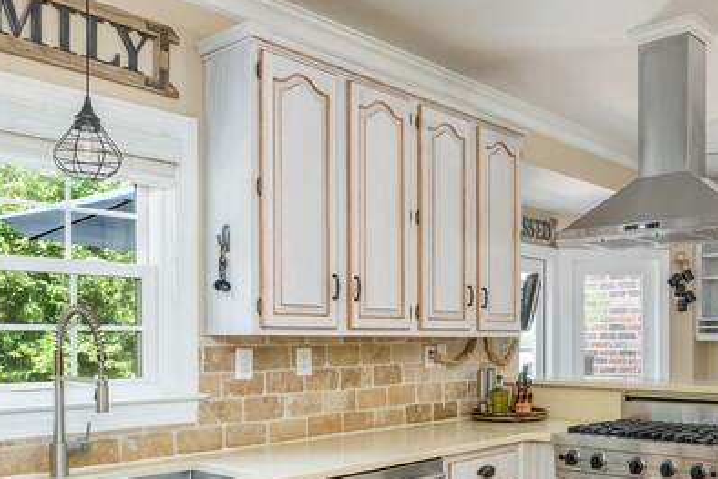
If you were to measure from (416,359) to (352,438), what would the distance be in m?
0.71

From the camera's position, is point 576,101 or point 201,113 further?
point 576,101

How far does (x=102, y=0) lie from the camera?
2762 millimetres

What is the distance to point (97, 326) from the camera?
2506 mm

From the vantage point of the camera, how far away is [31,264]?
2604mm

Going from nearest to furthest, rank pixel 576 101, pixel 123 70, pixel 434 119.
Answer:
pixel 123 70
pixel 434 119
pixel 576 101

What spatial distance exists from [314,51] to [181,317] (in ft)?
3.59

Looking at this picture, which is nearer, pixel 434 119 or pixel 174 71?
pixel 174 71

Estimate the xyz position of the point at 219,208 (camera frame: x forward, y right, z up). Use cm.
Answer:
(295, -50, 11)

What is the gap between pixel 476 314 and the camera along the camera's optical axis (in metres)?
3.84

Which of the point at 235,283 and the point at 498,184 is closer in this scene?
the point at 235,283

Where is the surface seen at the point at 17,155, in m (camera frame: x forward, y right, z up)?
(2.54, -1.05, 0.26)

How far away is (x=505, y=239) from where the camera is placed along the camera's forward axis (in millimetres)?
4069

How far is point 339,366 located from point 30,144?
1600 millimetres

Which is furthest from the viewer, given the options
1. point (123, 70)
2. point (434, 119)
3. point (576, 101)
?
point (576, 101)

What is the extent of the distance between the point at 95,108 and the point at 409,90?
1.35 metres

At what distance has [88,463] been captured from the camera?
103 inches

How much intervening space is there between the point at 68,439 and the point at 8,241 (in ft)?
2.13

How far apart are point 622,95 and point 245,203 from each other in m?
2.64

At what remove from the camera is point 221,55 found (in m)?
2.96

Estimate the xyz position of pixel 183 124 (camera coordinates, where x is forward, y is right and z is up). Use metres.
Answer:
(2.97, -0.63, 0.41)

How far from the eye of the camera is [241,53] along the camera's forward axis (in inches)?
114

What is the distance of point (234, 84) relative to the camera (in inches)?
115
